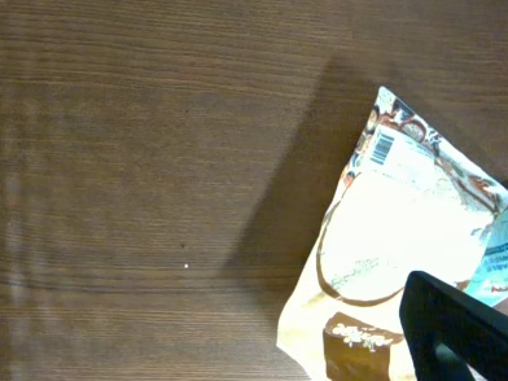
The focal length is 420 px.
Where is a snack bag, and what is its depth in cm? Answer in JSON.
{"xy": [419, 201], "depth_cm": 31.5}
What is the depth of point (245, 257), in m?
0.340
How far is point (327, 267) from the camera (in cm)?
31.4
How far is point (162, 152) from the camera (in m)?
0.333
